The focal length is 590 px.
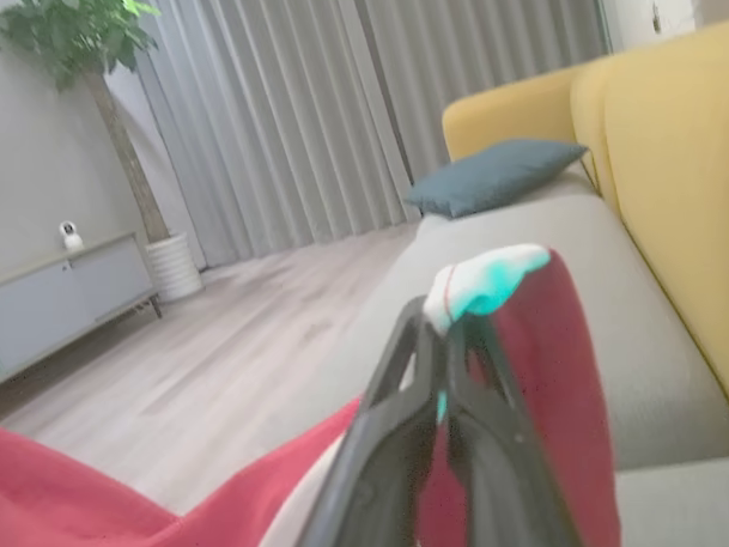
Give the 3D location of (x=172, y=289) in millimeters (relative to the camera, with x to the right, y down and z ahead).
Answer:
(-1096, 89, 3579)

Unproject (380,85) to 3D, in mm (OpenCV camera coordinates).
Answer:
(104, -1190, 3733)

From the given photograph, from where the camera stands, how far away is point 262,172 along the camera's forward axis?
161.98 inches

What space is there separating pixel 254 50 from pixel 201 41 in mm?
359

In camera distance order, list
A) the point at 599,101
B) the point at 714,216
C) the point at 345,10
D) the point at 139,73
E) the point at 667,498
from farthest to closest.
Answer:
the point at 139,73
the point at 345,10
the point at 599,101
the point at 714,216
the point at 667,498

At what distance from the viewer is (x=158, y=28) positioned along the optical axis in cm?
397.9

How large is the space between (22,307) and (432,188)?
180.9 cm

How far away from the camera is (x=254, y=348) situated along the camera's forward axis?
231.5 cm

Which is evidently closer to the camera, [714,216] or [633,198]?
[714,216]

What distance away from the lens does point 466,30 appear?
137.81 inches

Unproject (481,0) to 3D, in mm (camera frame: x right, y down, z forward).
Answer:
(698, -1627, 3427)

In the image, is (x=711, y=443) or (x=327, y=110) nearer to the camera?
(x=711, y=443)

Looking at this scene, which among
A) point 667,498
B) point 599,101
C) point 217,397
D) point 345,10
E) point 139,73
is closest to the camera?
point 667,498

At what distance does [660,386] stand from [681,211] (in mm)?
223

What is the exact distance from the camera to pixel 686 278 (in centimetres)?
70.5

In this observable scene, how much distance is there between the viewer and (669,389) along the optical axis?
59.0 centimetres

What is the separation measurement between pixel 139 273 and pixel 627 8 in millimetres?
2706

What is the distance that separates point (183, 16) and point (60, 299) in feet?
6.953

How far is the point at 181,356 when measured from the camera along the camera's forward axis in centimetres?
252.3

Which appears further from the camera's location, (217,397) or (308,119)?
(308,119)

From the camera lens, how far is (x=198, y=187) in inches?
168.32

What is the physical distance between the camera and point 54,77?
335.8 cm

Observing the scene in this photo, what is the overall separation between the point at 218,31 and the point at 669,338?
3.829m
